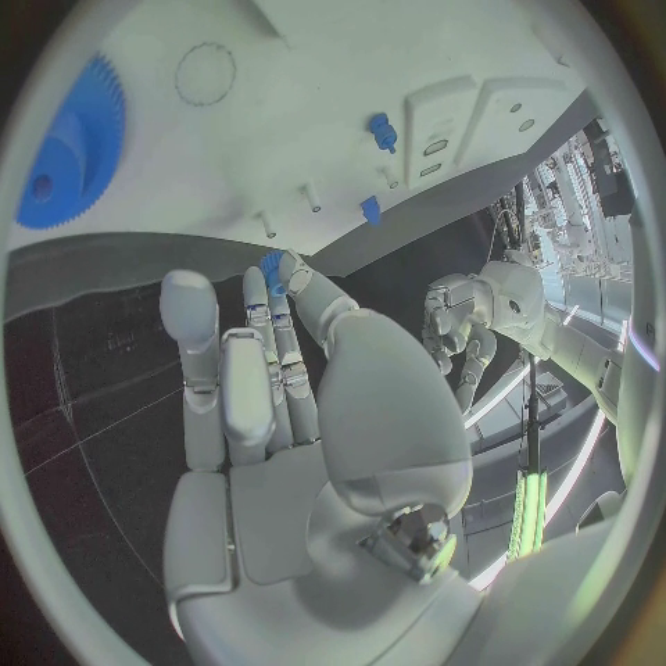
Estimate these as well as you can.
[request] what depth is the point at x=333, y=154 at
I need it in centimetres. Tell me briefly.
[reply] Its depth is about 11.2 cm.
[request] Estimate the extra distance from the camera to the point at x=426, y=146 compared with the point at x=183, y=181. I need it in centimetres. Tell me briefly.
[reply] About 4.2 cm further away.
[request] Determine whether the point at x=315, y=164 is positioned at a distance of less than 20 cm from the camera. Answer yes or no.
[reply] Yes.
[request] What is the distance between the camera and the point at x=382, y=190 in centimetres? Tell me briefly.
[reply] 18.8 cm from the camera.
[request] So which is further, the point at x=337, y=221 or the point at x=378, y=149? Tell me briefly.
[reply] The point at x=337, y=221 is farther.
